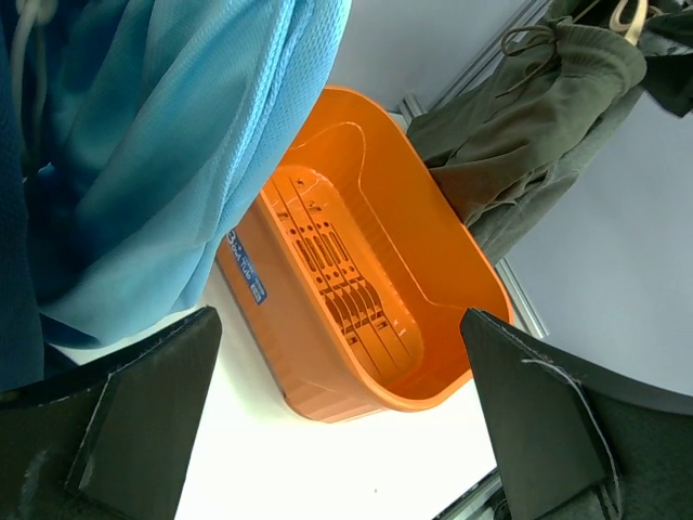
(1) Along the viewing direction, how far away is the point at 571,304? No need to be exact. Don't use digits.
Solution: Thirty-two inches
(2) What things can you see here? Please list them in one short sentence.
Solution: I can see an orange basket, a light blue cloth item, a dark green garment with a drawstring, and two dark gripper fingers.
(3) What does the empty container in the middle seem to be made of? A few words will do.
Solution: Smooth, glossy plastic
(4) Where along the depth axis is the point at 520,119, counting from the camera? No need to be exact. Don't use digits.
Solution: Nineteen inches
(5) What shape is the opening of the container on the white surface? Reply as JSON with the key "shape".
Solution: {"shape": "rectangle with rounded corners"}
(6) What's the distance to the point at 415,171 from the camera position? No need to be exact. Don't use digits.
Solution: Twenty-two inches
(7) Can you tell how much farther the camera is from the basket at 454,272 than from the point at 131,281? No need to be exact. Don't use digits.
Solution: Twelve inches
